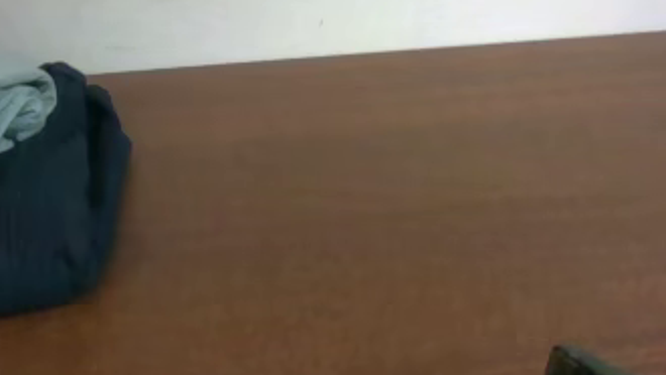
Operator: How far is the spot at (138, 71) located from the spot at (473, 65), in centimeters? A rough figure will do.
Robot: Approximately 31 centimeters.
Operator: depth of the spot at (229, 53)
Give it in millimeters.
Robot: Approximately 607 millimeters.
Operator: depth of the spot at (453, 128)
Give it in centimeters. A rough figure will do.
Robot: Approximately 52 centimeters.
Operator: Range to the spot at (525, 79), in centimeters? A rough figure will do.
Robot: Approximately 59 centimeters.
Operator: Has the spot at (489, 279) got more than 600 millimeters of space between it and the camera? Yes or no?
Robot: No.
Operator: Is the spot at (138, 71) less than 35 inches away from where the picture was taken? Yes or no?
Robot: Yes.
